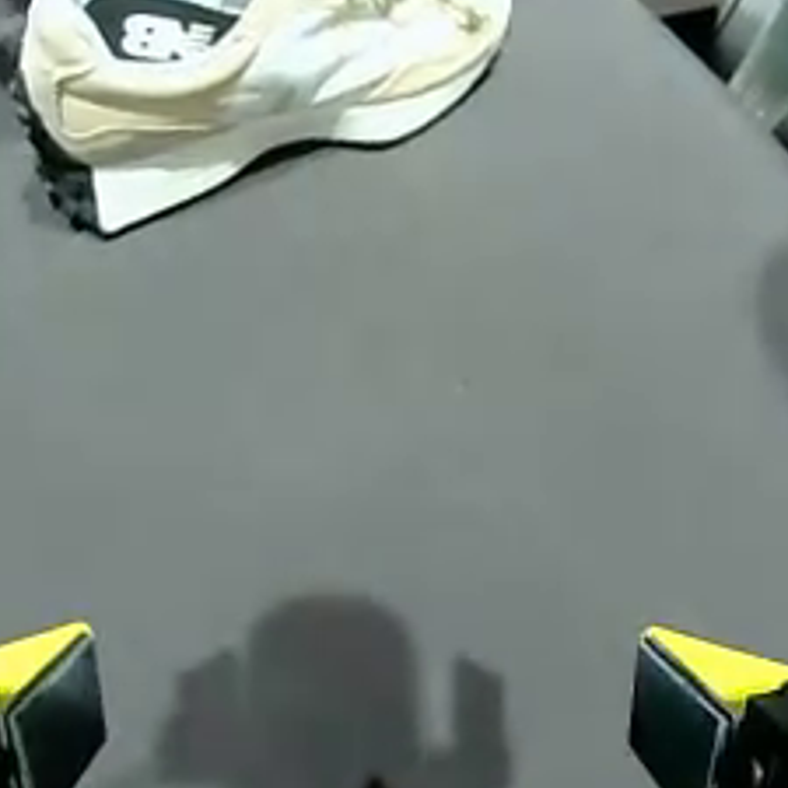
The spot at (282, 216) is 0 centimetres above the table.
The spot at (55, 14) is 11 centimetres above the table.
